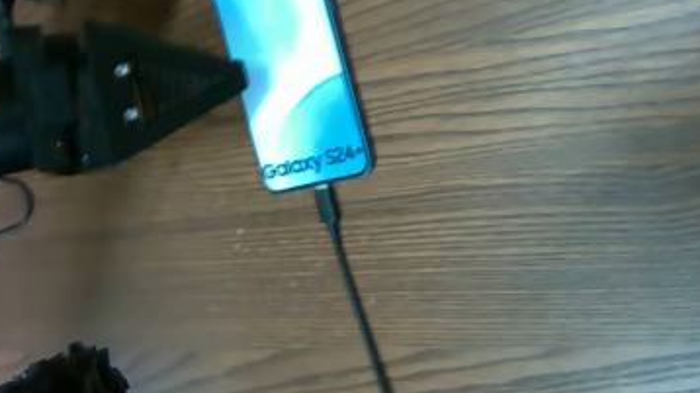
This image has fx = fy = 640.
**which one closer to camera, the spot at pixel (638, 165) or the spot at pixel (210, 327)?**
spot at pixel (638, 165)

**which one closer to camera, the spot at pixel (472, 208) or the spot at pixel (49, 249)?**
spot at pixel (472, 208)

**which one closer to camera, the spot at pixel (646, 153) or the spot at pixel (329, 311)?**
spot at pixel (646, 153)

